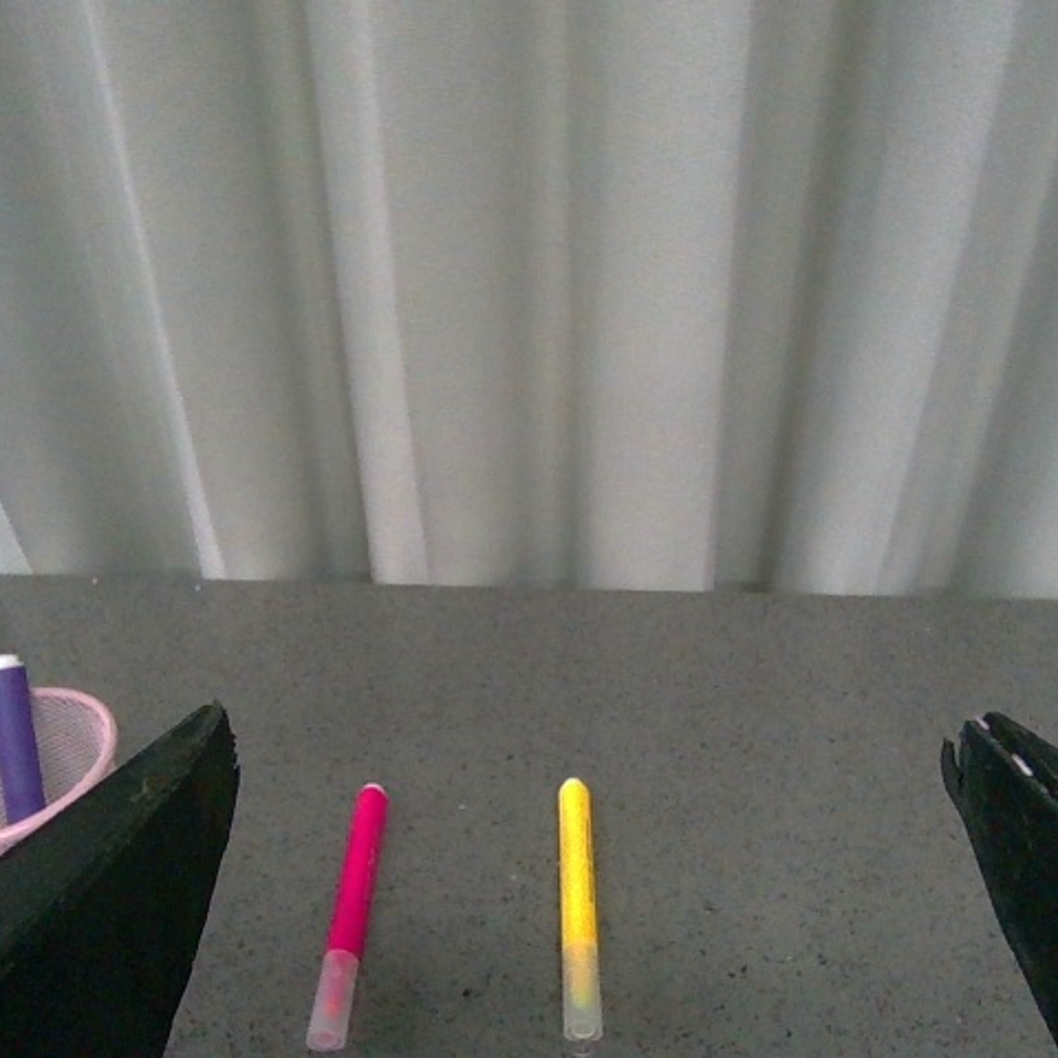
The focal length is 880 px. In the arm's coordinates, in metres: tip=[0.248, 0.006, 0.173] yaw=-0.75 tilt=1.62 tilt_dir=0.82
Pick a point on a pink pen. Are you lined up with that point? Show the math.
Pink pen: at (369, 816)
Spot straight below the gripper: below the image
Offset right in the image ~ -0.087 m
Offset up in the image ~ 0.249 m
Image right, in the arm's axes = (cos(yaw), sin(yaw)) = (cos(-0.75), sin(-0.75)) = (0.732, -0.682)
Image up, in the arm's axes = (-sin(yaw), cos(yaw)) = (0.682, 0.732)
Move = offset right * image right + offset up * image up = -0.087 * (0.732, -0.682) + 0.249 * (0.682, 0.732) = (0.106, 0.242) m
New position = tip + move = (0.248, 0.006) + (0.106, 0.242) = (0.354, 0.248) m
Length of the move = sqrt(0.106**2 + 0.242**2) = 0.264 m
Lined up (within 0.02 m)? 0.264 >= 0.02, so no
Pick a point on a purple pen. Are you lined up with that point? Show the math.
Purple pen: at (7, 684)
Spot straight below the gripper: below the image
Offset right in the image ~ -0.223 m
Offset up in the image ~ 0.216 m
Image right, in the arm's axes = (cos(yaw), sin(yaw)) = (cos(-0.75), sin(-0.75)) = (0.732, -0.682)
Image up, in the arm's axes = (-sin(yaw), cos(yaw)) = (0.682, 0.732)
Move = offset right * image right + offset up * image up = -0.223 * (0.732, -0.682) + 0.216 * (0.682, 0.732) = (-0.016, 0.310) m
New position = tip + move = (0.248, 0.006) + (-0.016, 0.310) = (0.232, 0.316) m
Length of the move = sqrt((-0.016)**2 + 0.310**2) = 0.310 m
Lined up (within 0.02 m)? 0.310 >= 0.02, so no
